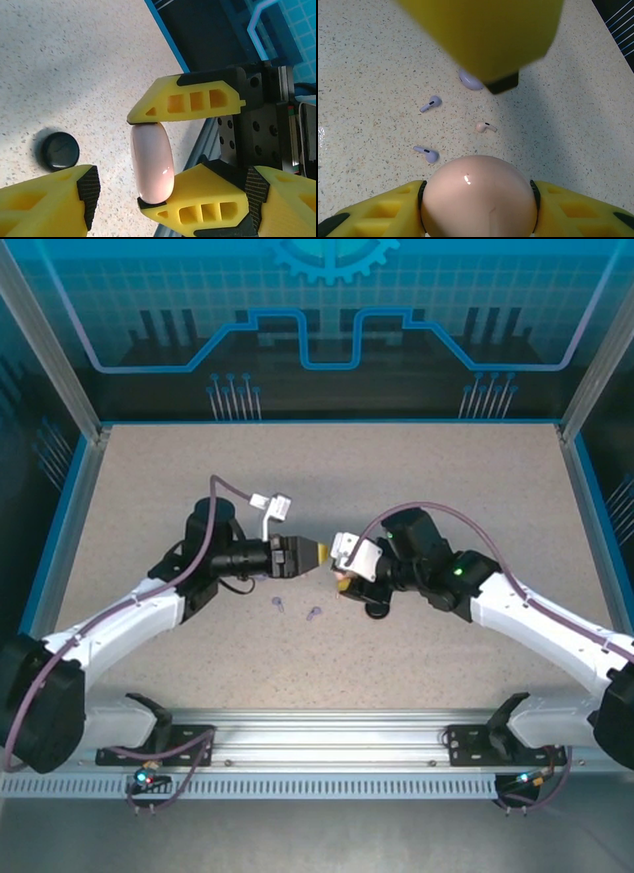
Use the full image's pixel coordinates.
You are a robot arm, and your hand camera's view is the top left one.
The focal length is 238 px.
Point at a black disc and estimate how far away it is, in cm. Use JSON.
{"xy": [59, 150], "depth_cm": 27.2}
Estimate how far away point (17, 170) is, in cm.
24.5
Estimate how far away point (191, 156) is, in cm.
54.4
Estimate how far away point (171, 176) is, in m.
0.13
